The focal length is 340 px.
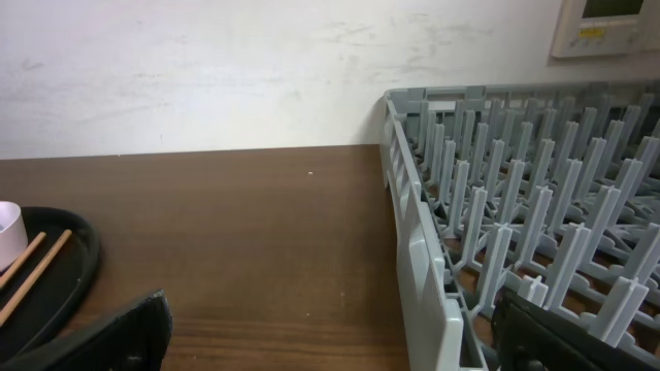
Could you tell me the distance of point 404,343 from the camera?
264mm

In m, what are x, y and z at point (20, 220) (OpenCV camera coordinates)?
(-0.340, 0.040, 0.367)

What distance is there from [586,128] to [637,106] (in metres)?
0.08

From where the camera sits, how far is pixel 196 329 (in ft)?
0.95

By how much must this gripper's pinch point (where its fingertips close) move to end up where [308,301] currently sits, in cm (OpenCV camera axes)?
(-1.6, 7.3, 21.2)

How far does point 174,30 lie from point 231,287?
0.43 m

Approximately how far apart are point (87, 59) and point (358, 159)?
489mm

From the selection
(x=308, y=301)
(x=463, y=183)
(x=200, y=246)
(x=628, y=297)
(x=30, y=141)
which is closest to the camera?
(x=628, y=297)

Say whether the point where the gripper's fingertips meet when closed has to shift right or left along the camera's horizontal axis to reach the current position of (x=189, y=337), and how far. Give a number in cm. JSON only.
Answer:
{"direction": "left", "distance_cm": 11.7}

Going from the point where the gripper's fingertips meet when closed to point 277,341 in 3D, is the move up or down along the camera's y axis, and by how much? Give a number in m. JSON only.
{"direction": "down", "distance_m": 0.094}

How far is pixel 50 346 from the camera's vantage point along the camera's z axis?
0.06 metres

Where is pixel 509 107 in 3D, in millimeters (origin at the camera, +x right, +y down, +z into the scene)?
(302, -126, 549)

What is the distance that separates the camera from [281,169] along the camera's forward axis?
547 millimetres

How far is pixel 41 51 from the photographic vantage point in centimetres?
55.8

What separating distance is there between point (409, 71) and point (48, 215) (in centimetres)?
56.3

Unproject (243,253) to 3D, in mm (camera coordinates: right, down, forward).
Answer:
(-93, 77, 373)

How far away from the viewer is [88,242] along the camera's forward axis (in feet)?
1.28

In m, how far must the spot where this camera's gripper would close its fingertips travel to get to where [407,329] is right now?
0.20

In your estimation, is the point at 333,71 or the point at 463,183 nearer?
the point at 463,183

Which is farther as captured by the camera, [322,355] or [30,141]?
[30,141]

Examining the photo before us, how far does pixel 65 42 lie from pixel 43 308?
457 millimetres

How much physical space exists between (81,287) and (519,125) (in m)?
0.64

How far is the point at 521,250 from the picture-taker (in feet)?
1.05

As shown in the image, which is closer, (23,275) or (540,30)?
(23,275)

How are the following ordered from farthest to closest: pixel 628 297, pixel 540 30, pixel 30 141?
pixel 30 141 → pixel 540 30 → pixel 628 297

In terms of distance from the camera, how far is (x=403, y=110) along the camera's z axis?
52.9cm

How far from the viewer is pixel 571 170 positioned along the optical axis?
0.35 m
